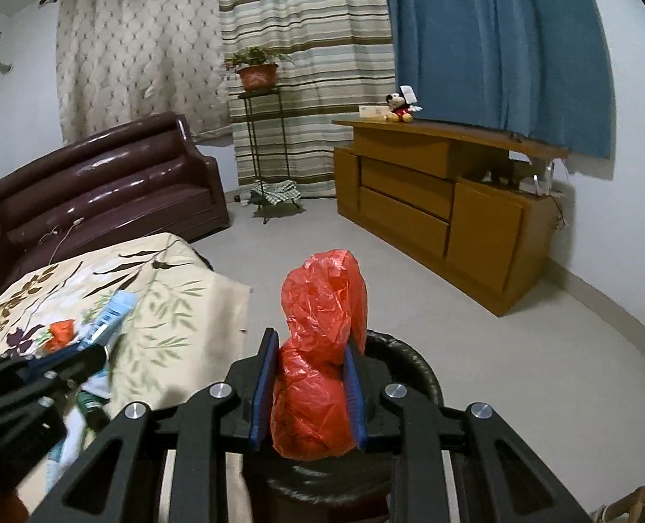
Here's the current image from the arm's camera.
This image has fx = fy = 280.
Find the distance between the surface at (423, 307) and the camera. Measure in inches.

roughly 44.6 inches

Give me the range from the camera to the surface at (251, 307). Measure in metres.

roughly 1.217 metres

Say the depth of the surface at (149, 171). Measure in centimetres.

roughly 187.1 centimetres

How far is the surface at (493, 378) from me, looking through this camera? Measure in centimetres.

roughly 77.4 centimetres

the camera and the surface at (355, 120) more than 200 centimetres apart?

no

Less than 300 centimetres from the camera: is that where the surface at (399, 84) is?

yes

